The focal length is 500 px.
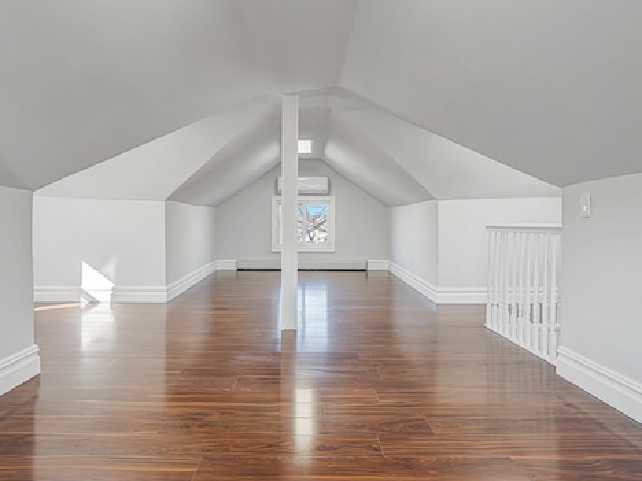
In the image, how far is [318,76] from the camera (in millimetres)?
4164

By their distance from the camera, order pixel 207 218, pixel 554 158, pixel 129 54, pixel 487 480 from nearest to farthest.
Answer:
pixel 487 480 < pixel 129 54 < pixel 554 158 < pixel 207 218

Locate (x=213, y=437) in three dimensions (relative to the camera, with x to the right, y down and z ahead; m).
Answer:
(-0.52, 0.94, 2.42)

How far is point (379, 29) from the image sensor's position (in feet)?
9.79

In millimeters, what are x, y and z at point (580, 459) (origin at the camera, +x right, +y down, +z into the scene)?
(1128, 952, 2251)

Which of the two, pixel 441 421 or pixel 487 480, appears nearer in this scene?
pixel 487 480

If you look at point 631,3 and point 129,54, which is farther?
point 129,54

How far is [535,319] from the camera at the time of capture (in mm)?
4091

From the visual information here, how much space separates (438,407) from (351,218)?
7669 mm

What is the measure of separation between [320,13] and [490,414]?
248 centimetres

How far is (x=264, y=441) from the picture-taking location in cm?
238

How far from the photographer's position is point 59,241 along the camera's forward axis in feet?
19.7

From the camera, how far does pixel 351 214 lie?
34.1 ft

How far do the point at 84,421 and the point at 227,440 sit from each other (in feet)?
2.67

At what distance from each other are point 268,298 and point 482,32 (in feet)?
16.1

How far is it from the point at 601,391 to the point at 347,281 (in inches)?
219

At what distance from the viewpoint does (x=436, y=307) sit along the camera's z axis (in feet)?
19.6

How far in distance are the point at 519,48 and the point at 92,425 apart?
8.99ft

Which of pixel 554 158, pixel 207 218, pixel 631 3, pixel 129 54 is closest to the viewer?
pixel 631 3

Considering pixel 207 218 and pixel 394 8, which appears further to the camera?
pixel 207 218

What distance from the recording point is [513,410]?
2.82 meters

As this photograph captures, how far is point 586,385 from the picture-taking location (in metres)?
3.13

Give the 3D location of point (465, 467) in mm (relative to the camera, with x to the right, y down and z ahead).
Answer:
(608, 958, 2169)
